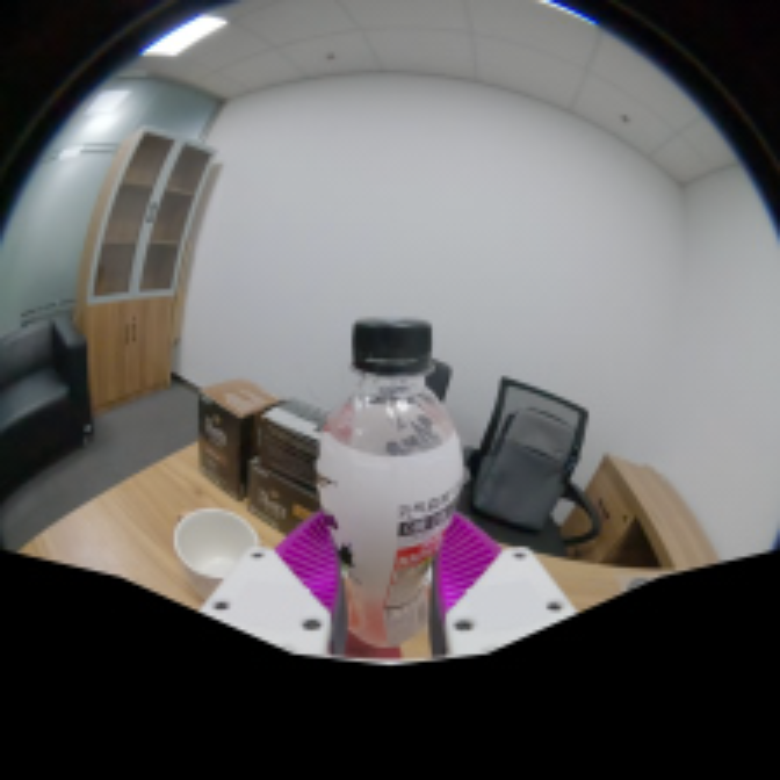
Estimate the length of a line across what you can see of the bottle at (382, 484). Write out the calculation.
Real size ≈ 5.0 cm
Opposite edges: (318, 484), (461, 484)
Apparent size = 461 − 318 = 143 px
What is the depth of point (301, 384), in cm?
176.1
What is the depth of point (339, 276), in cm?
155.4
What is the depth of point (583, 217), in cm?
114.8
